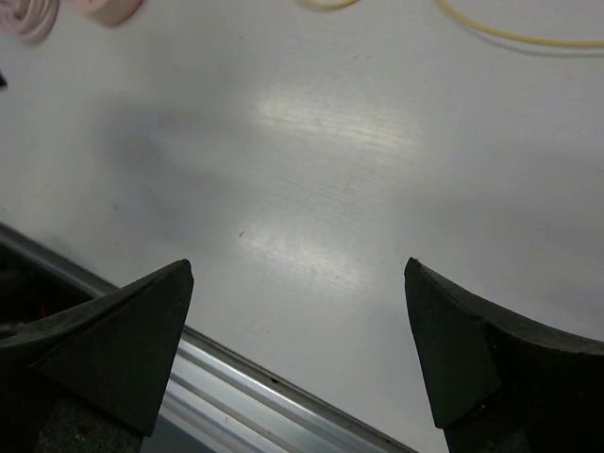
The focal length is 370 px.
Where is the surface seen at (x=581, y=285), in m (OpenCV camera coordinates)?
(0.182, 0.041, 0.244)

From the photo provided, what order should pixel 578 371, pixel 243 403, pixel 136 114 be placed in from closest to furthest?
pixel 578 371
pixel 243 403
pixel 136 114

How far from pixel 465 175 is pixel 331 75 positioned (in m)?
0.13

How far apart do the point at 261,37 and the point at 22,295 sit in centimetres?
38.9

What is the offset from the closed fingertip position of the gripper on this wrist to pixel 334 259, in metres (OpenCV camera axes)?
(0.026, 0.010, 0.160)

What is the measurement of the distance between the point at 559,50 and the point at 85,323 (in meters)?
0.30

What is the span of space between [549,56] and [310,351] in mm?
284

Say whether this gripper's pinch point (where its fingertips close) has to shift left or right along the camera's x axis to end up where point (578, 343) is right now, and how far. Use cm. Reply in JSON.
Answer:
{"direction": "right", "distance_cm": 5.7}

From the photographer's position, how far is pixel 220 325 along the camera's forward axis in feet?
1.16

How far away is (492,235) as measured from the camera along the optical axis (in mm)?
264

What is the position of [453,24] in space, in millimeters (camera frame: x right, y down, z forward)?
(105, -147, 269)

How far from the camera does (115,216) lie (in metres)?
0.40

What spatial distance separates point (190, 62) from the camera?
358 mm

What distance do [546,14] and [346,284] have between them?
0.24 metres

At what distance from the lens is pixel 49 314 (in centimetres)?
43.7

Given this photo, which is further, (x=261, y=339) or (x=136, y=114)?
(x=136, y=114)

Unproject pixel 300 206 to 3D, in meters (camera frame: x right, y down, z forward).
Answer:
(-0.008, -0.016, 0.319)

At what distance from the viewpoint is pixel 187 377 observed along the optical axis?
0.37 metres

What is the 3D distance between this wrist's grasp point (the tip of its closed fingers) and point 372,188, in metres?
0.16

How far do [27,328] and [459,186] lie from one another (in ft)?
0.86

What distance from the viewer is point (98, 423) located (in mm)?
85

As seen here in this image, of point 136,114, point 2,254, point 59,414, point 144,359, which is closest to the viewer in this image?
point 59,414

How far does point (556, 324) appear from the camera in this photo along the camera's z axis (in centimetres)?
25.0

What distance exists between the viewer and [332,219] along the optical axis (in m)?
0.31

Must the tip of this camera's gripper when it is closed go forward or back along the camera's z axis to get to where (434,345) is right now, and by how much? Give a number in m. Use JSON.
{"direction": "back", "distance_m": 0.037}

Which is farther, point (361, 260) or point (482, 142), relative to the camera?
point (361, 260)
